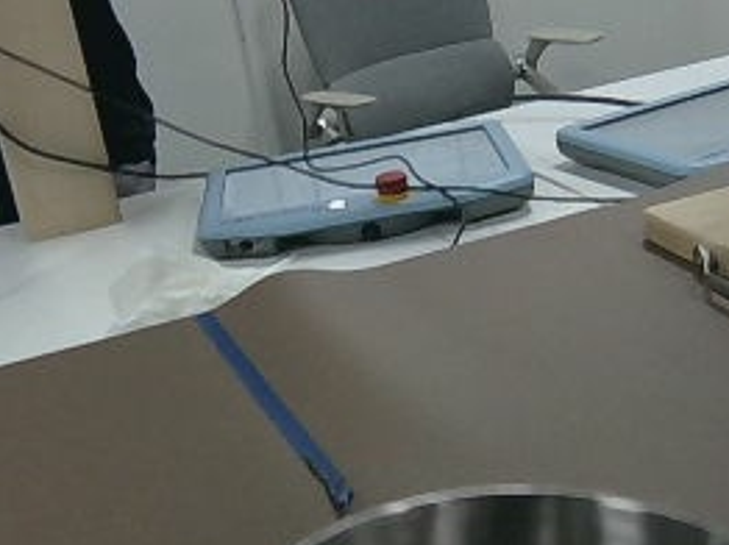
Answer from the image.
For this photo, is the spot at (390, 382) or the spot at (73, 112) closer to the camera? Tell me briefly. The spot at (390, 382) is closer.
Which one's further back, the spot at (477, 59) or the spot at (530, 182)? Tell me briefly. The spot at (477, 59), by depth.
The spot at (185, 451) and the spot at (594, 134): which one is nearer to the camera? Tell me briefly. Should be the spot at (185, 451).
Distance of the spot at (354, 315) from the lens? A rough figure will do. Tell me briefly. It's about 640 mm away.
